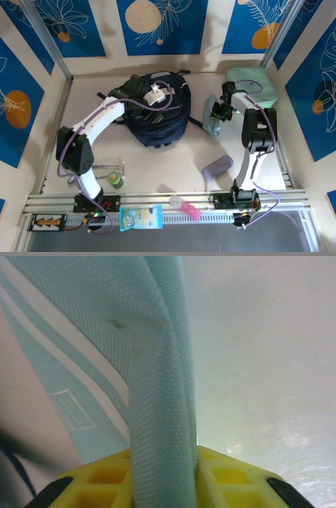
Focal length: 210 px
> Tell me: the pale blue fabric pouch near [157, 387] or pixel [79, 439], which is nearer the camera?
the pale blue fabric pouch near [157, 387]
> What's the range from the camera to pixel [206, 461]?
approximately 74 millimetres
> In this photo, does pixel [301, 268] lie less than 200 millimetres from the point the shot was taken from?
yes
> Which of pixel [181, 383] and pixel [306, 448] is at the greater distance from the camera?
pixel [306, 448]
> What depth does the camera see pixel [304, 331] at?
approximately 85 millimetres
> Pixel [138, 290] from the pale blue fabric pouch near [157, 387], distance?
approximately 34 millimetres
> Report the point-to-point distance between pixel [304, 331] and pixel [306, 448].
approximately 56 millimetres
> Calculate the distance from pixel [79, 439] to pixel [181, 383].
approximately 93 millimetres
